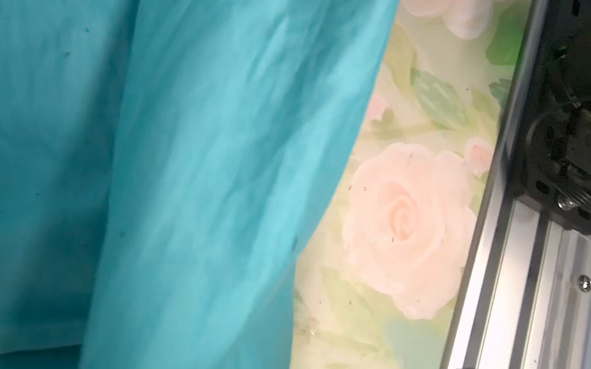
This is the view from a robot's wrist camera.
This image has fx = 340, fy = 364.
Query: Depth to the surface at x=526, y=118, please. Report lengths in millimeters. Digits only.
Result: 223
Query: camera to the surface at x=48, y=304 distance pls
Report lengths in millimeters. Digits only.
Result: 136
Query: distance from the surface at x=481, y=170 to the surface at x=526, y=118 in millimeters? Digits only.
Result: 51
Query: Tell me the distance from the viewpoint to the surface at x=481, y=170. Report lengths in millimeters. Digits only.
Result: 213
